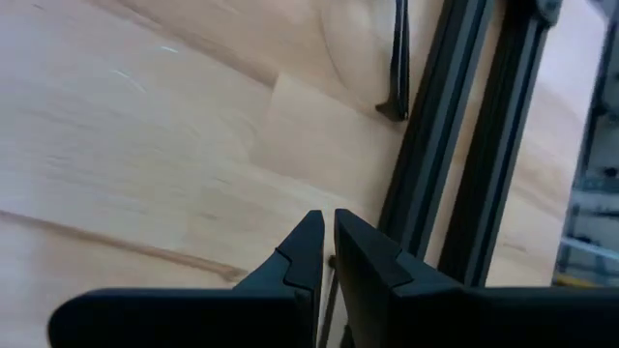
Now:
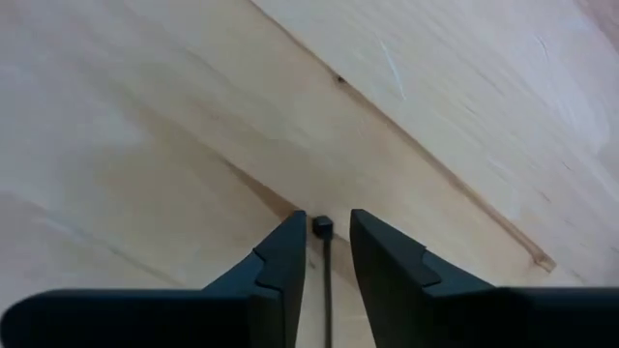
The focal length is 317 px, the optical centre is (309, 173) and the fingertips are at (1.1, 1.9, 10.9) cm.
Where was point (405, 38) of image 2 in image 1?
out of view
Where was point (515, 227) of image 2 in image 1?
[182, 255]
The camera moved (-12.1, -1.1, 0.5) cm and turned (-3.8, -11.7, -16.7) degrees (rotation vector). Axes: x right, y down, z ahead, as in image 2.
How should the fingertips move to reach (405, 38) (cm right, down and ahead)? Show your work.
Same point in image 1: out of view, so can't triangulate
Estimated depth ≈ 11.0 cm
Right of the camera = (x - centre x) × depth / focal length = (405 - 309) × 11.0 / 317 = 3.3 cm
Down from the camera = (y - centre y) × depth / focal length = (38 - 173) × 11.0 / 317 = -4.7 cm
Offset = (right, down, depth) - fingertips = (3.3, -4.7, 11.0) - (1.1, 1.9, 10.9) = (2.2, -6.6, 0.1) cm
If I closed now, would that point be between the fingertips? no
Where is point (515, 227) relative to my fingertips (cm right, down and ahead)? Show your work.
Same point in image 1: (182, 255)
Lens distortion: small
Corrected for the turn = (182, 255) rotated by (3.8, 11.7, 16.7) degrees = (239, 201)
Disparity in x = 239 - 515 = -276 px
Pixels from centre = 239 - 309 = -70 px
Depth = (focal length × move right - pixels from centre × move ahead) / disparity = (317 × (-12.1) - (-70) × 0.5) / (-276) = (-3835.7 - (-35)) / (-276) = -3800.7 / (-276) = 13.8 cm
Right of the camera = (x - centre x) × depth / focal length = (515 - 309) × 13.8 / 317 = 9.0 cm
Down from the camera = (y - centre y) × depth / focal length = (227 - 173) × 13.8 / 317 = 2.4 cm
Offset = (right, down, depth) - fingertips = (9.0, 2.4, 13.8) - (1.1, 1.9, 10.9) = (7.9, 0.5, 2.9) cm
If I closed now, would that point be between the fingertips? no
